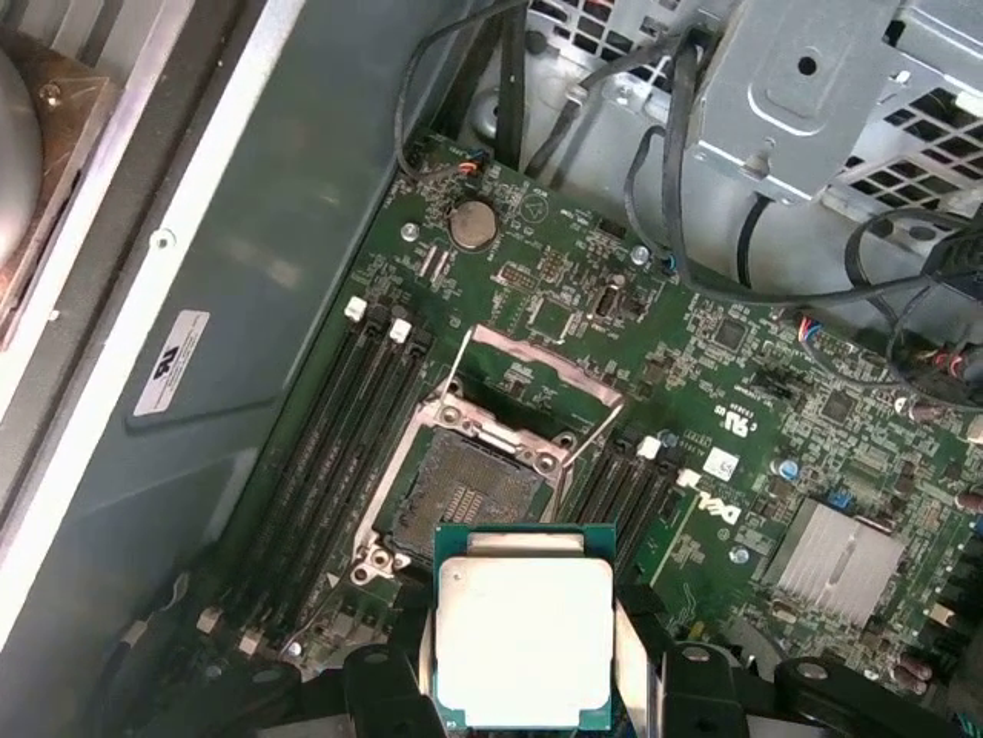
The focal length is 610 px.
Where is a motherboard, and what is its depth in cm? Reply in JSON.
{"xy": [513, 365], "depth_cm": 27.1}
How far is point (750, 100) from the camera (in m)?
0.185
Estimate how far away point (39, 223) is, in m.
0.285
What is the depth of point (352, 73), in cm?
18.0
